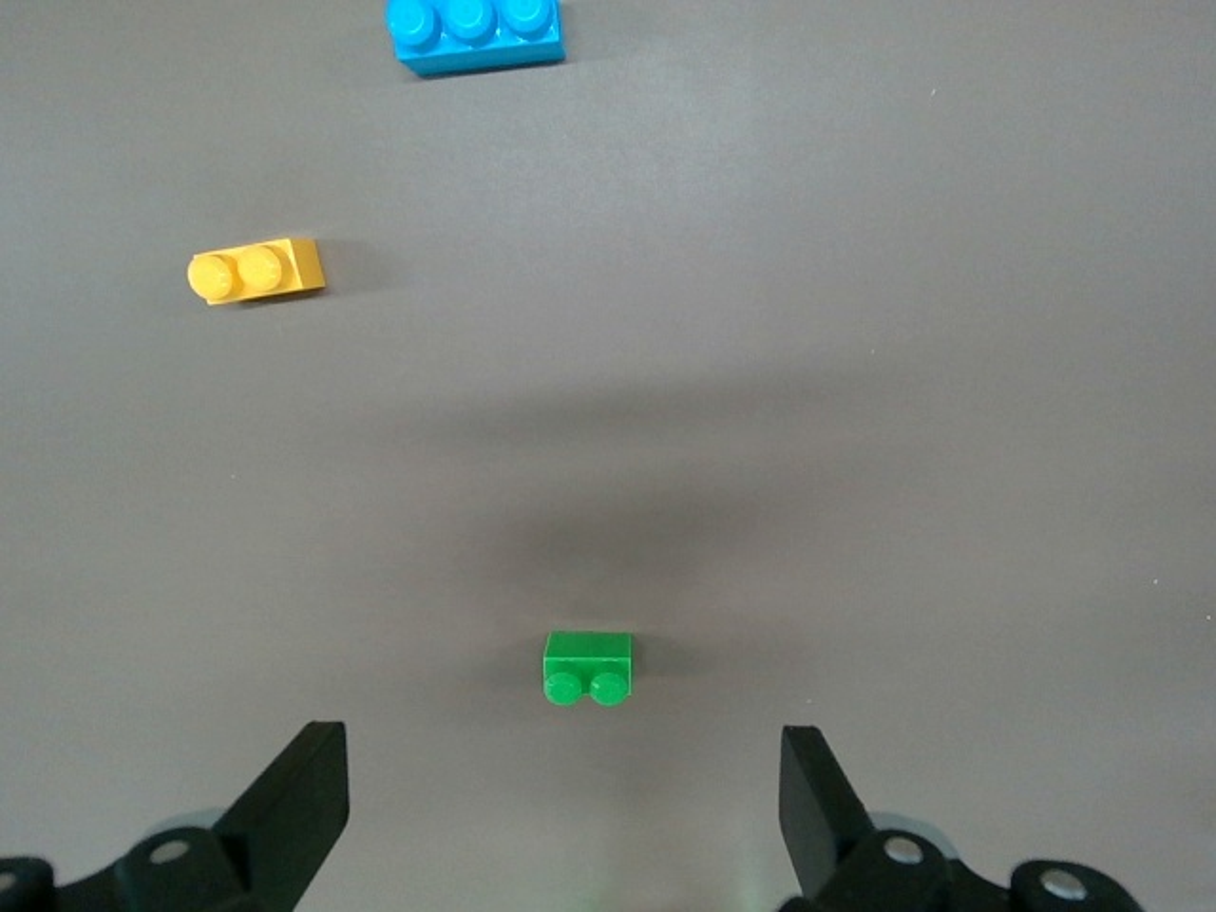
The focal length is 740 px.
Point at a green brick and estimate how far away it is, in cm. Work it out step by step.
Location: (584, 664)
Endpoints: (543, 667), (631, 670)
Span in the image = √((631 - 543)² + (670 - 667)²) = 88 px
Actual span ≈ 6.2 cm
Distance from the camera = focal length × actual span / span in the image = 740 × 6.2 / 88 = 52.1 cm
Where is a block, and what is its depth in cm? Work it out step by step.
Location: (441, 37)
Endpoints: (394, 38), (561, 38)
Span in the image = 561 - 394 = 167 px
Actual span ≈ 9.2 cm
Distance from the camera = focal length × actual span / span in the image = 740 × 9.2 / 167 = 40.8 cm
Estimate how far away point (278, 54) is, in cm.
43.8
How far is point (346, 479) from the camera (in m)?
0.521
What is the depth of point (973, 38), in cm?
42.9
